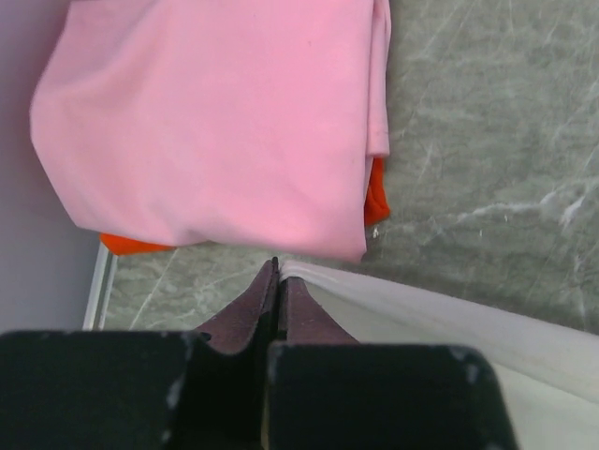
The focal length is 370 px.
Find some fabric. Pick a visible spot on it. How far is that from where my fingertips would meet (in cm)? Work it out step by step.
Where the fingertips would meet: pixel (283, 271), depth: about 14.9 cm
Fabric: pixel (223, 121), depth: about 21.7 cm
Ahead = object depth - fingertip depth = 21.7 - 14.9 = 6.8 cm
Right of the fingertips: about -3.9 cm
Down from the fingertips: about -8.0 cm
Distance = sqrt(ahead^2 + right^2 + down^2) = sqrt(6.8^2 + (-3.9)^2 + (-8.0)^2) = 11.2 cm
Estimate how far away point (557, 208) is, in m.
0.233
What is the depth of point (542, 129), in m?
0.237
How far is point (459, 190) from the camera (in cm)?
24.7
